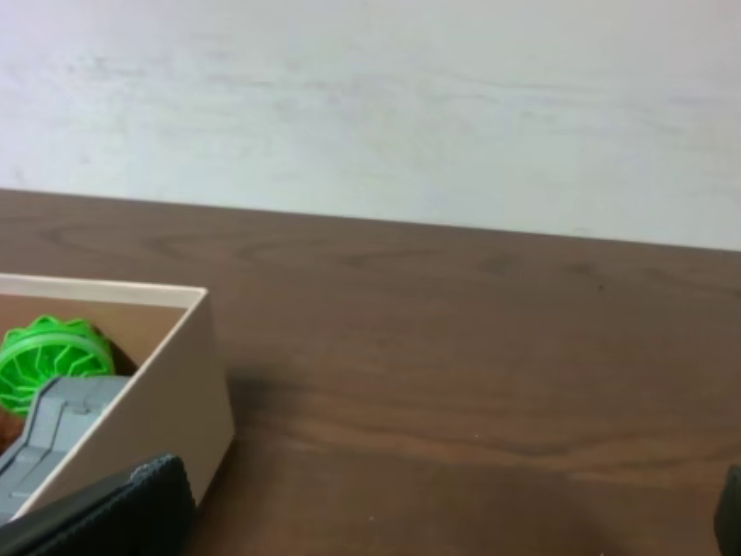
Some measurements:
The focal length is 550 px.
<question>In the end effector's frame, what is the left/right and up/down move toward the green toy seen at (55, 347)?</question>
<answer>188 millimetres left and 57 millimetres down.</answer>
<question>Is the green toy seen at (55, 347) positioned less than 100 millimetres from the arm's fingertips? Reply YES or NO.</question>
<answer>NO.</answer>
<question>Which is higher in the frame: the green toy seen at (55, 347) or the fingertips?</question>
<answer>The green toy seen at (55, 347).</answer>
